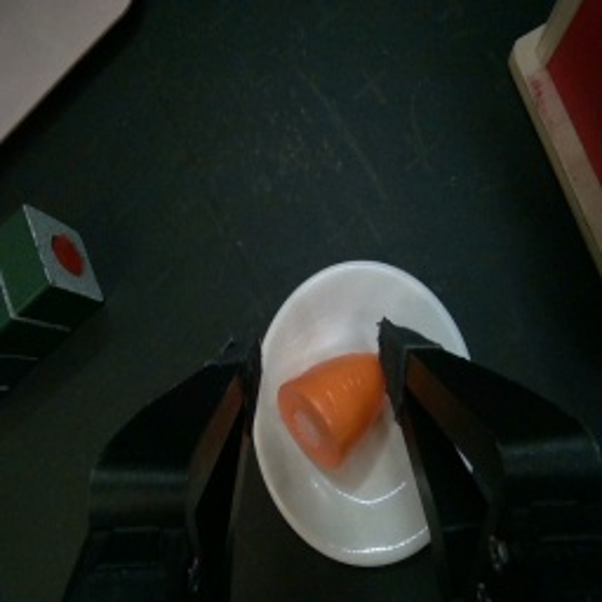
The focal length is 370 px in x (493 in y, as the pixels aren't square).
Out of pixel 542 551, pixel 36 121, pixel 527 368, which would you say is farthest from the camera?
pixel 36 121

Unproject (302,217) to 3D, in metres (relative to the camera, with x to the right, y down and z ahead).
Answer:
(0.000, -0.030, 0.182)

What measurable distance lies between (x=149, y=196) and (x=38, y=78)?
9.6cm

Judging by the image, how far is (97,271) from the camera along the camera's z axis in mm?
198

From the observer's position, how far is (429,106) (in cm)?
18.1

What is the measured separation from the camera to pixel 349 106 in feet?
0.615

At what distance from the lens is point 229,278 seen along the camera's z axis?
0.603 ft

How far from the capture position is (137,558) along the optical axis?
68 millimetres

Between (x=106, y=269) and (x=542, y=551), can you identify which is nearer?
(x=542, y=551)

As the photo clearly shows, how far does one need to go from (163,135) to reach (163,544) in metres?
0.177

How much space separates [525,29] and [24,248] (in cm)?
25.2

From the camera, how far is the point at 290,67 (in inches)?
7.76

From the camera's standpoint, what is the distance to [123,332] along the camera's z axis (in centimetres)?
18.9

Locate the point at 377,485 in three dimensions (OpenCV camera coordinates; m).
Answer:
(0.032, 0.059, 0.156)

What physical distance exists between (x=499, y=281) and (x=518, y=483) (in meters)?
0.107

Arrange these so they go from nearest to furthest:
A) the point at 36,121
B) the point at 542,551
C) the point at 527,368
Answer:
the point at 542,551 → the point at 527,368 → the point at 36,121

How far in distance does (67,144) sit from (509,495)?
24.8 cm

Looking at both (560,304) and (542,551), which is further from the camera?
(560,304)

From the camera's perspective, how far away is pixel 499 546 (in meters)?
0.077

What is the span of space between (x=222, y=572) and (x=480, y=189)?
6.18 inches

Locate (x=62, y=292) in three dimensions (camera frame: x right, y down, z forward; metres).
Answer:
(-0.114, -0.002, 0.174)

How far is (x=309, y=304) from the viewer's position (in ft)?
0.541
